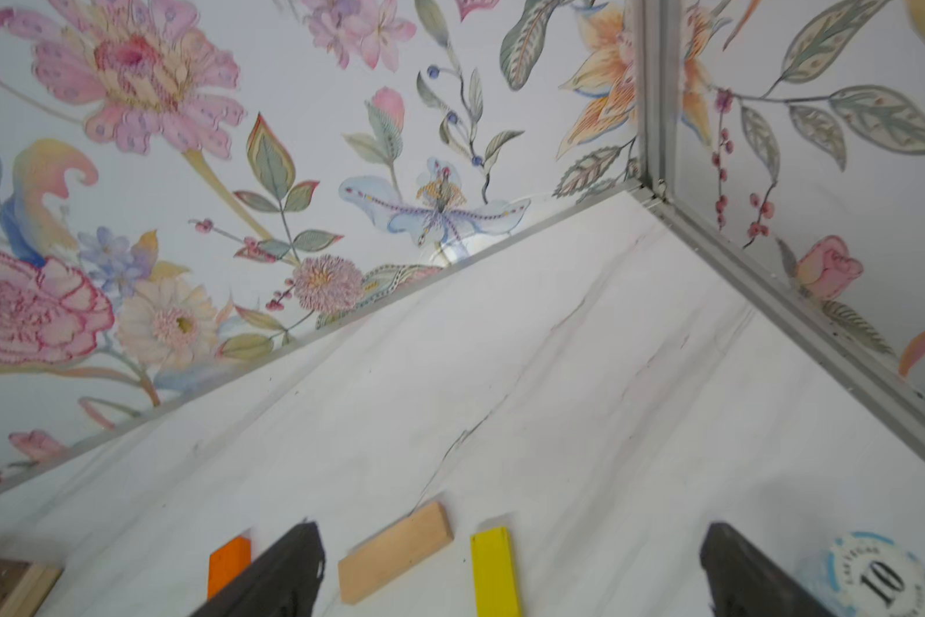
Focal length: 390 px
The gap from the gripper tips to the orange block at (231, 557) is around 36.6 cm.
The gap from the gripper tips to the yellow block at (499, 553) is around 21.6 cm.
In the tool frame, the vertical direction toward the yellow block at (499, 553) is down.
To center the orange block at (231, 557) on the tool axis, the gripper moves 24.0 cm to the left and 22.9 cm down.
